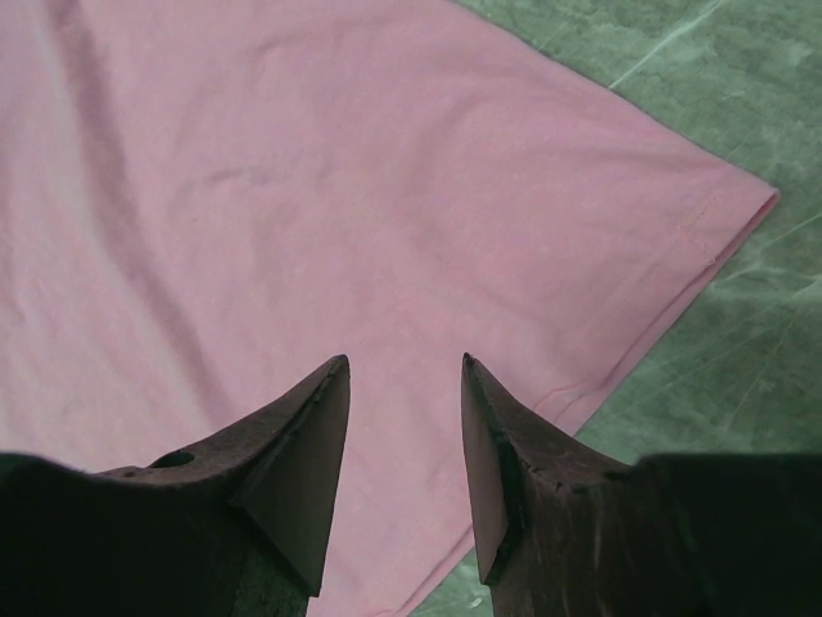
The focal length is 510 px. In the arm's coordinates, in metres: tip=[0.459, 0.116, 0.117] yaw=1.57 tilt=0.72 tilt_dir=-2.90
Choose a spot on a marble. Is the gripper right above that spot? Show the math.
Marble: at (726, 71)
Going straight down, the gripper lands at: (456, 308)
Gap right in the picture ≈ 0.110 m
Gap up in the picture ≈ 0.101 m
Picture right, in the arm's axes = (cos(yaw), sin(yaw)) = (cos(1.57), sin(1.57)) = (0.001, 1.000)
Picture up, in the arm's axes = (-sin(yaw), cos(yaw)) = (-1.000, 0.001)
Move = gap right · picture right + gap up · picture up = 0.110 · (0.001, 1.000) + 0.101 · (-1.000, 0.001) = (-0.101, 0.110) m
New position = tip + move = (0.459, 0.116) + (-0.101, 0.110) = (0.358, 0.226) m
Distance to move = √((-0.101)² + 0.110²) = 0.149 m
Lined up (within 0.02 m)? 0.149 ≥ 0.02, so no
